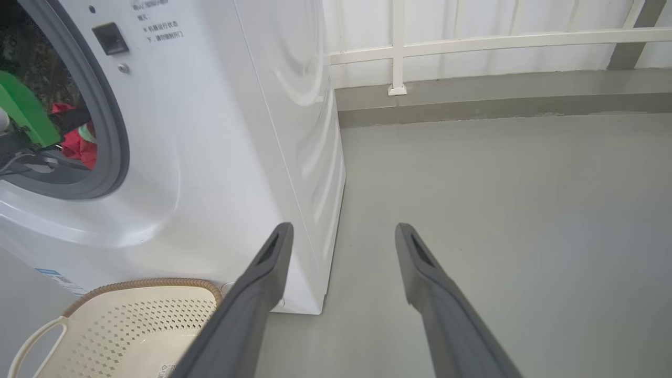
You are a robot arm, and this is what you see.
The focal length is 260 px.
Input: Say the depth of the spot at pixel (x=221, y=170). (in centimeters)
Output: I'd estimate 25.3cm.
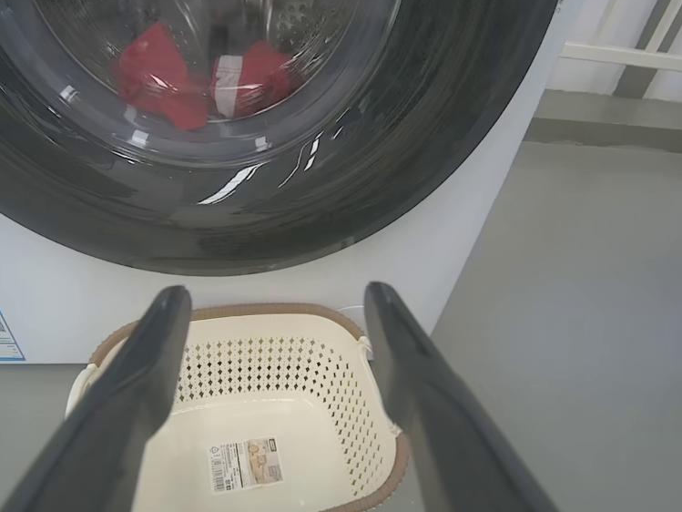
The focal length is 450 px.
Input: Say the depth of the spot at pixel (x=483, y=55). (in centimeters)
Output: I'd estimate 31.4cm.
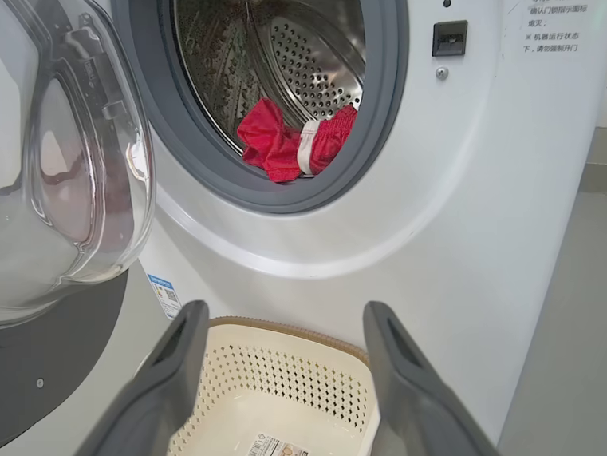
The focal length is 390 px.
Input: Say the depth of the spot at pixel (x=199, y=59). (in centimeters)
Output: I'd estimate 52.4cm.
